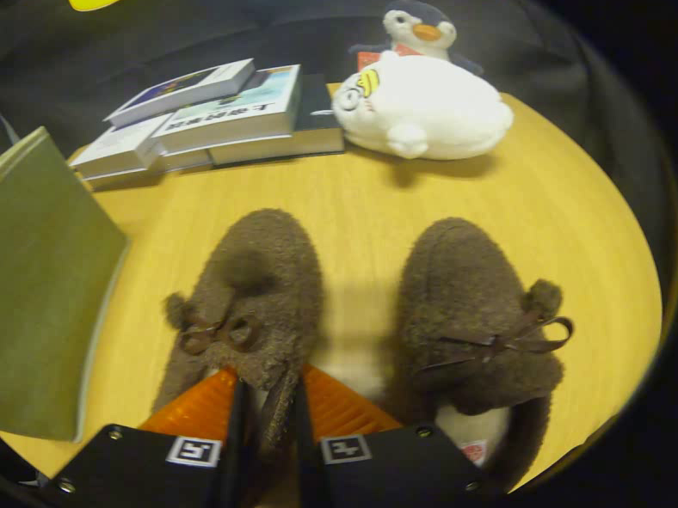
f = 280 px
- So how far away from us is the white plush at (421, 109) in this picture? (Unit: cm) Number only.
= 22.1
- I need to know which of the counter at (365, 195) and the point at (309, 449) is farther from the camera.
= counter at (365, 195)
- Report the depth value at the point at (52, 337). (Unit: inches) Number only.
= 4.8
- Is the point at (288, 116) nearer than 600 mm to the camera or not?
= yes
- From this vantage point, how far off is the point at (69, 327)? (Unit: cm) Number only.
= 14.3
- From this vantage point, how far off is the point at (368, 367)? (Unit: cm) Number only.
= 16.8
